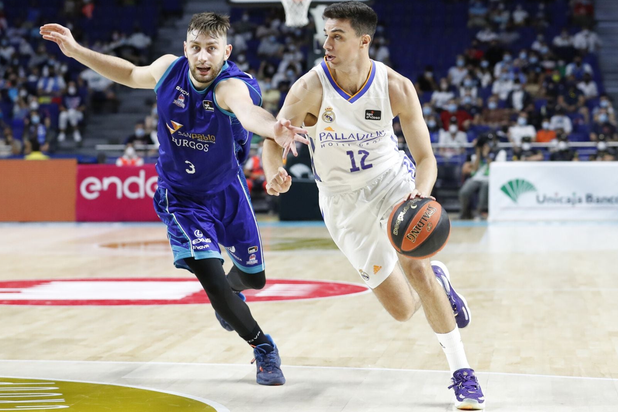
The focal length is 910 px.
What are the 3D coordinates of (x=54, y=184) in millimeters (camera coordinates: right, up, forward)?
(-4784, 405, 16972)

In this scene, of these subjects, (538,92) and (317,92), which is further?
(538,92)

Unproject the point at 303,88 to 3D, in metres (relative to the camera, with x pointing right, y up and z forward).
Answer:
(-0.03, 0.62, 4.77)

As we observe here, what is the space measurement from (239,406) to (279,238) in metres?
9.42

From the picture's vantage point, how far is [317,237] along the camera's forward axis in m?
14.1

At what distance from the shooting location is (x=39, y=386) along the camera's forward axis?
15.6ft

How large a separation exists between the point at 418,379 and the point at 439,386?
6.7 inches

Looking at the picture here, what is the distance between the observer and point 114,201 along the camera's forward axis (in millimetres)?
17003

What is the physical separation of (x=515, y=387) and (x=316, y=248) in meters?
7.85

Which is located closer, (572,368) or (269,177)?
(269,177)

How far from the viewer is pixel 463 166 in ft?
59.5

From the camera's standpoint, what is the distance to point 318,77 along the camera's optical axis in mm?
4849

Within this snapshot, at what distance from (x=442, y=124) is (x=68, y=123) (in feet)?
29.5

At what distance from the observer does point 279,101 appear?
2108cm

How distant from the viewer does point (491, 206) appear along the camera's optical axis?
54.3ft

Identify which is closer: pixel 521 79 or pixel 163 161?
pixel 163 161

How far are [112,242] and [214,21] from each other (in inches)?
351

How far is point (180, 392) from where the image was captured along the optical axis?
467cm

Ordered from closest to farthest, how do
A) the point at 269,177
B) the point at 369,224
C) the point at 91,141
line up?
1. the point at 269,177
2. the point at 369,224
3. the point at 91,141

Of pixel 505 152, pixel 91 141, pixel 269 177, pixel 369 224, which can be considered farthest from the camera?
pixel 91 141

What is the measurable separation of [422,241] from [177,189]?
5.26 feet

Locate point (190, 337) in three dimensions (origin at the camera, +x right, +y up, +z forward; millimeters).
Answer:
(-815, -906, 6253)

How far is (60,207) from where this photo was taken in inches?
670
